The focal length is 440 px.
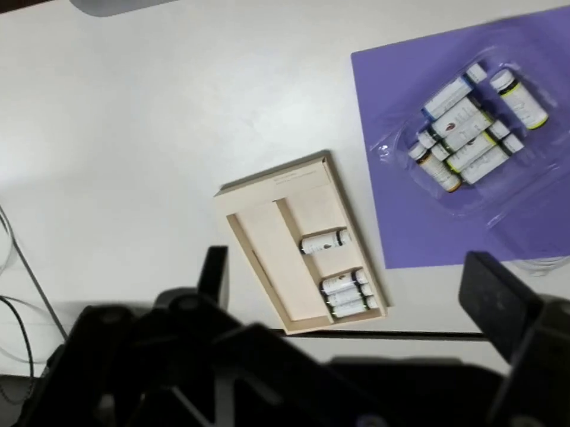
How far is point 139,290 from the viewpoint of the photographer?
83.3 centimetres

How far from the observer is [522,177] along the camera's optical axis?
22.72 inches

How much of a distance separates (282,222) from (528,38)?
382mm

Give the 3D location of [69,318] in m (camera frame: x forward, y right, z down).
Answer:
(0.920, -0.466, 0.228)

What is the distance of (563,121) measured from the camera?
535 mm

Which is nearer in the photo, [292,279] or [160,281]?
[292,279]

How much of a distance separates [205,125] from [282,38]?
0.17 metres

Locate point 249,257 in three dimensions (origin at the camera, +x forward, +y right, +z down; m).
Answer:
(0.709, -0.058, 0.072)

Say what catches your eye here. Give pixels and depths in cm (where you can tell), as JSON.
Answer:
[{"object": "white counter", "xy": [121, 148], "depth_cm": 68.7}, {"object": "clear plastic container", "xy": [555, 160]}, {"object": "lone white bottle", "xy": [324, 242], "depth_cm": 66.2}, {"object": "tan wooden box", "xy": [275, 184], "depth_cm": 62.6}, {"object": "purple sheet", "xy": [422, 225], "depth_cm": 63.9}]

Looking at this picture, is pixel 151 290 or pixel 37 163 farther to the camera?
pixel 151 290

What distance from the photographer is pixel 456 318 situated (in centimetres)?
71.1

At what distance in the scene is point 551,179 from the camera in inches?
22.47

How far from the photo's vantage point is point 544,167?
0.56 meters

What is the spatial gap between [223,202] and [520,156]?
0.41m

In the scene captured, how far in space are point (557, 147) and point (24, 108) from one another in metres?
0.77

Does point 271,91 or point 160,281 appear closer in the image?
point 271,91

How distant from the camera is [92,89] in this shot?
64.8 centimetres

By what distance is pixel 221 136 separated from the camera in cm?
64.0
